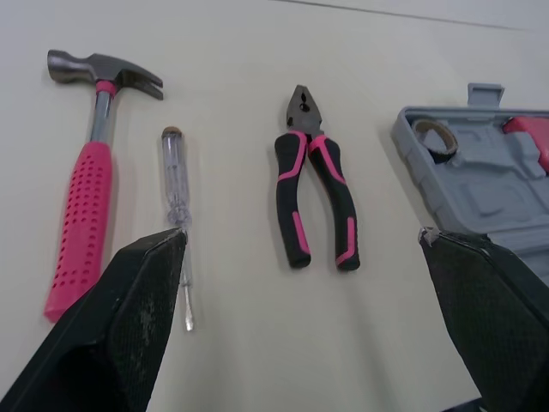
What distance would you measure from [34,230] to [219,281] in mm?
103

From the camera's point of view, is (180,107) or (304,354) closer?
(304,354)

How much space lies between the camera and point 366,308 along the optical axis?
0.656 ft

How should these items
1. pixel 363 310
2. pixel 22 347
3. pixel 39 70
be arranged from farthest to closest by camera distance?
1. pixel 39 70
2. pixel 363 310
3. pixel 22 347

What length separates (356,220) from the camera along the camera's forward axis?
0.218 meters

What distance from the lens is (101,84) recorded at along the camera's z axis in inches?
9.22

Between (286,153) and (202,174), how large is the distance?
5.9 cm

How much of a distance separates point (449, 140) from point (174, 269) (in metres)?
0.267

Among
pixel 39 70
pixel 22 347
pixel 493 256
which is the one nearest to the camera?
pixel 493 256

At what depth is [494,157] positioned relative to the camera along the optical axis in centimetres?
28.9

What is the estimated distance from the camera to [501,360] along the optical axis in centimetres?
6.7

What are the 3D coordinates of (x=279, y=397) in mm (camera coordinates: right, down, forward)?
(1, 93, 165)

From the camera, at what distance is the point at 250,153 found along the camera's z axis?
24.3 centimetres

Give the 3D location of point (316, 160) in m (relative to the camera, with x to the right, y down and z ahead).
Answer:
(0.029, -0.033, 0.244)

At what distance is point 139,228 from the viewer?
194mm

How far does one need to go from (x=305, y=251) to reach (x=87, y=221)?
0.119m

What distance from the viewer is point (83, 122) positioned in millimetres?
225

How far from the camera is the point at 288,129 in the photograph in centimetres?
26.2

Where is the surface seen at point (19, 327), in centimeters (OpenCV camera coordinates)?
(-12.0, 5.6, 15.6)

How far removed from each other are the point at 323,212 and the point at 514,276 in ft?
0.533

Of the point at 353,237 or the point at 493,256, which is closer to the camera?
the point at 493,256

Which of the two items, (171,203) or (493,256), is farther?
(171,203)

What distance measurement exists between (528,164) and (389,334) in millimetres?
218
